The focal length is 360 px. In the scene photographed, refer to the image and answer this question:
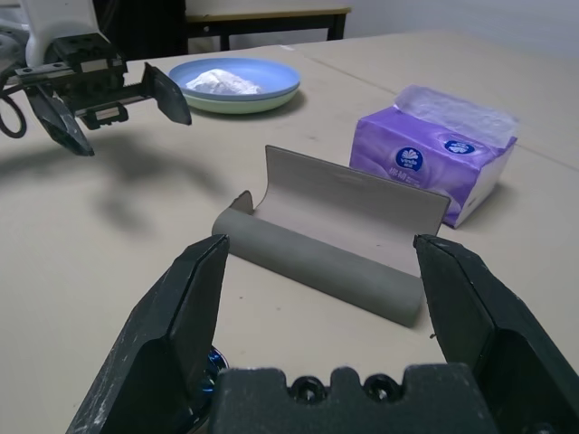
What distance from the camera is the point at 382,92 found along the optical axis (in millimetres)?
610

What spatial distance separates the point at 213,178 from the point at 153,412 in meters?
0.295

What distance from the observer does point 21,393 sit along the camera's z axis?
18.1 centimetres

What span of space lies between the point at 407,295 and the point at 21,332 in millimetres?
230

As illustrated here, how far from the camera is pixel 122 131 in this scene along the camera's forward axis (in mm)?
427

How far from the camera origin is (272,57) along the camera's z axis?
750 millimetres

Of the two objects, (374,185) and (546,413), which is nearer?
(546,413)

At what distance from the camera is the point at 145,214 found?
0.997ft

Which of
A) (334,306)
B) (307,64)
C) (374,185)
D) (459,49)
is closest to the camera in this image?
(334,306)

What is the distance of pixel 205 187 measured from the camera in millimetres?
343

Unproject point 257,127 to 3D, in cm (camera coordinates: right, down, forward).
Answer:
(-3.5, -11.8, 46.2)

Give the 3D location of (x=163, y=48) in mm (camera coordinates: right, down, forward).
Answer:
(-367, -516, 1078)

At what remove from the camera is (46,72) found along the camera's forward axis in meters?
0.252

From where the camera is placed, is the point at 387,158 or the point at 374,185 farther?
the point at 387,158

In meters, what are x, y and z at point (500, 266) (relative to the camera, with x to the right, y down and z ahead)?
(0.171, 0.038, 0.281)

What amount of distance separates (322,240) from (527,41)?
4.486ft

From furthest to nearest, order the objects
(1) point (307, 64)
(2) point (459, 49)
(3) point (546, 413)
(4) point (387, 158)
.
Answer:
(2) point (459, 49) > (1) point (307, 64) > (4) point (387, 158) > (3) point (546, 413)

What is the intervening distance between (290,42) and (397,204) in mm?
1649

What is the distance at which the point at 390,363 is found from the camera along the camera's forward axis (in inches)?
8.22

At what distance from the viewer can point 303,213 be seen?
1.036 ft

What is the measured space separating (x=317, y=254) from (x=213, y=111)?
1.055ft

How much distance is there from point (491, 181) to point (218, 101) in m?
0.324

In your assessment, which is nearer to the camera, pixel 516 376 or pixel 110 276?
pixel 516 376
